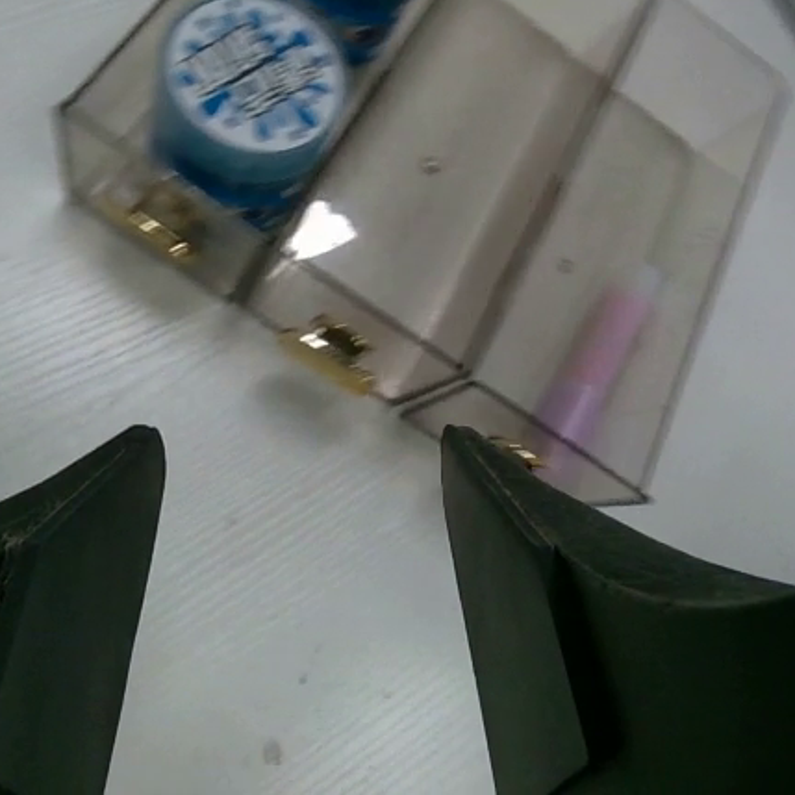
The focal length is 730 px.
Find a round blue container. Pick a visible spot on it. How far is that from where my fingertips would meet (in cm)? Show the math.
Where the fingertips would meet: at (300, 439), depth ≈ 14.9 cm
Round blue container: at (252, 73), depth ≈ 24.2 cm
Forward = object depth - fingertip depth = 24.2 - 14.9 = 9.3 cm
Right of the fingertips ≈ -2.0 cm
Down from the fingertips ≈ -11.2 cm
Distance = √(forward² + right² + down²) = √(9.3² + (-2.0)² + (-11.2)²) = 14.7 cm
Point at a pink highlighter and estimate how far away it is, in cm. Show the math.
Position in the image: (569, 410)
Edge pixels: (572, 357), (616, 378)
Apparent span = √((616 - 572)² + (378 - 357)²) = 49 px
Actual span ≈ 2.1 cm
Distance = focal length × actual span / apparent span = 730 × 2.1 / 49 = 31.3 cm
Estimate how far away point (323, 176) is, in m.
0.320
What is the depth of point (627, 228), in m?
0.367
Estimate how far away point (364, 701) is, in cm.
27.2
